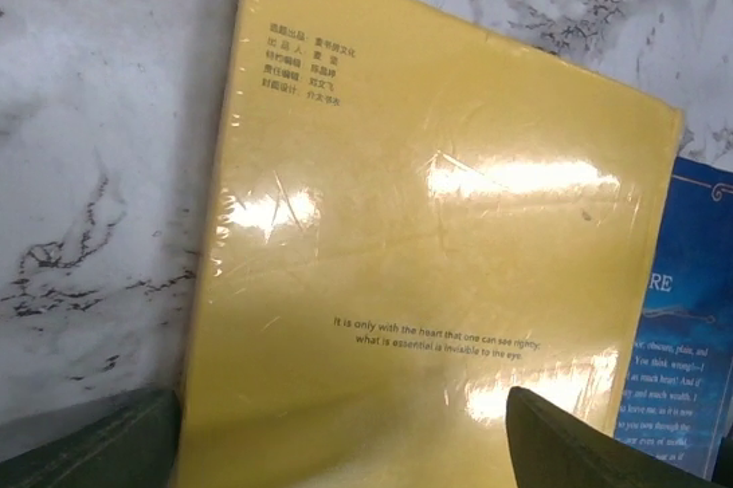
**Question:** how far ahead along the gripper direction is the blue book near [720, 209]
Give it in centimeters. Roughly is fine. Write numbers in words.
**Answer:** ten centimetres

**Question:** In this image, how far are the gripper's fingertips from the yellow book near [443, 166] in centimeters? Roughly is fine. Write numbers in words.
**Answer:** seven centimetres

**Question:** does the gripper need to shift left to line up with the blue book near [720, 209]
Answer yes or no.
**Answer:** no

